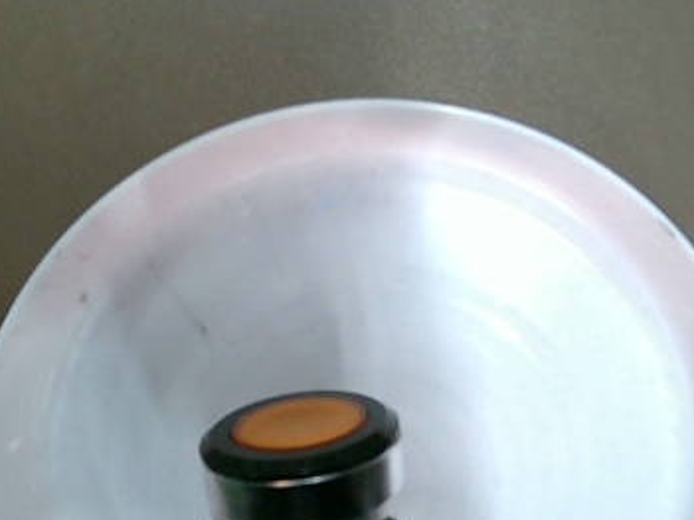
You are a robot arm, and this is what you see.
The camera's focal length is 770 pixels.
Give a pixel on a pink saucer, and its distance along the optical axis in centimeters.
[582, 346], 18 centimetres
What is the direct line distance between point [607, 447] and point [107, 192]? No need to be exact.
13 centimetres
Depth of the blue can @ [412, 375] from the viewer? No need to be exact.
not in view
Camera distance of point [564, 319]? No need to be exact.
17 centimetres
